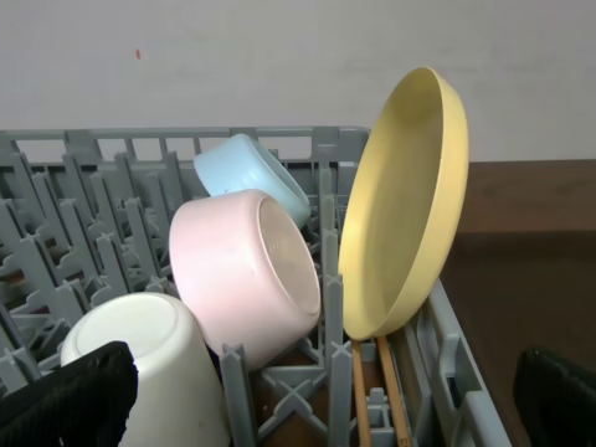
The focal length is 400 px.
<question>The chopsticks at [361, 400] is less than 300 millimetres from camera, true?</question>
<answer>Yep.</answer>
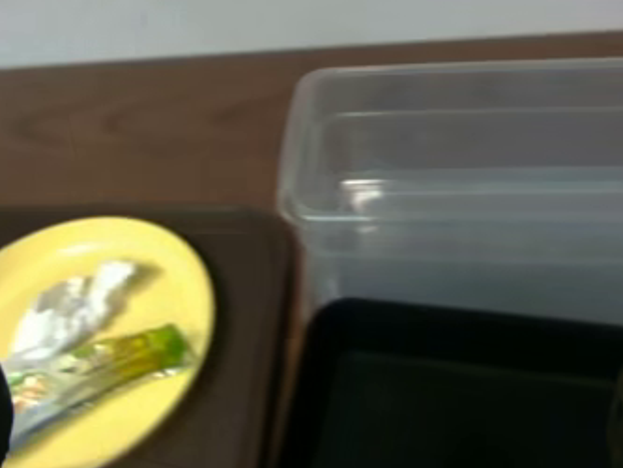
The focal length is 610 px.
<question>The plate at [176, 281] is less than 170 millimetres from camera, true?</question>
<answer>Nope.</answer>
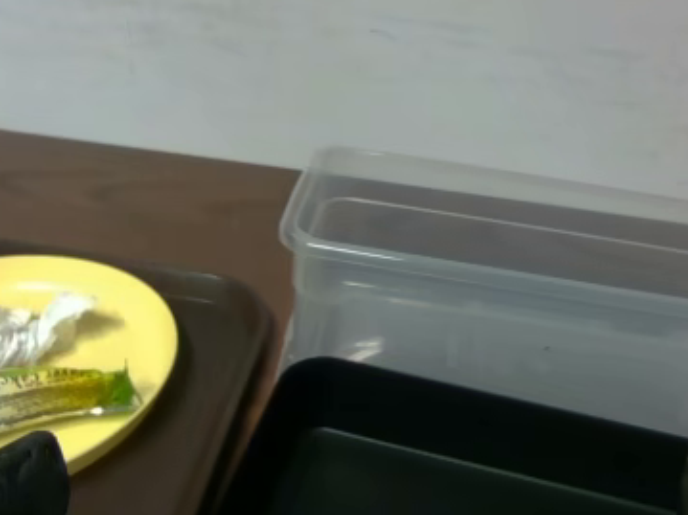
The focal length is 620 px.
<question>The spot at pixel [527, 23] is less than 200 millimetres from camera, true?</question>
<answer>Nope.</answer>
